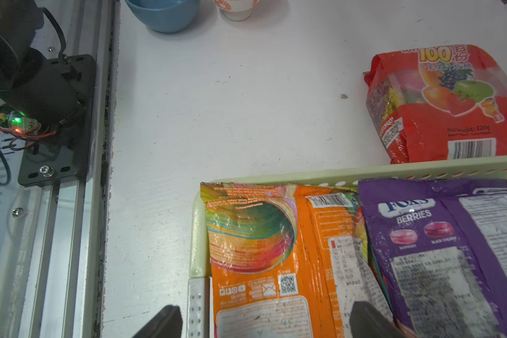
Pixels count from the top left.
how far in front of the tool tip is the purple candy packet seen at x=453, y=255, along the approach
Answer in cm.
Around 4.7 centimeters to go.
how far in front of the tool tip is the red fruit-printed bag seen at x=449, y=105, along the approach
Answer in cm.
Around 17.3 centimeters to go.
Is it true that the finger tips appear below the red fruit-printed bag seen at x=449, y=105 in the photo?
Yes.
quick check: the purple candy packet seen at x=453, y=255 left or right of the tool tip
Right, as far as I can tell.
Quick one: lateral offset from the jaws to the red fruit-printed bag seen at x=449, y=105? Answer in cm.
Estimate: 20.9 centimeters right.
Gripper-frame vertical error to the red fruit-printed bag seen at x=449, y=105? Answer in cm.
It's 6.6 centimeters up in the gripper's frame.
